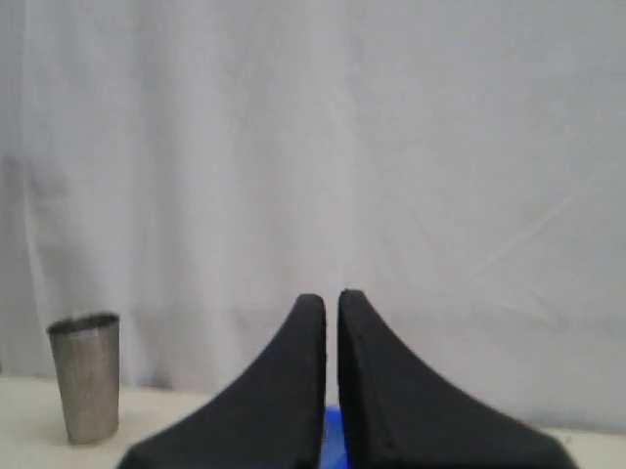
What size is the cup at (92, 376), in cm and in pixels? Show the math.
Actual span ≈ 17.4 cm
Edges: (81, 317), (104, 440)
Span in the image = √((104 - 81)² + (440 - 317)²) = 125 px
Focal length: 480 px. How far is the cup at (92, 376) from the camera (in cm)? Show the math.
Depth = focal length · actual span / span in the image = 480 · 17.4 / 125 = 66.8 cm
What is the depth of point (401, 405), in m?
0.066
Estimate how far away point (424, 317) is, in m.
0.685
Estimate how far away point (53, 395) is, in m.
0.805
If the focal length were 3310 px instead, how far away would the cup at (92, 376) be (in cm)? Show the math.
Depth = focal length · actual span / span in the image = 3310 · 17.4 / 125 = 460.8 cm
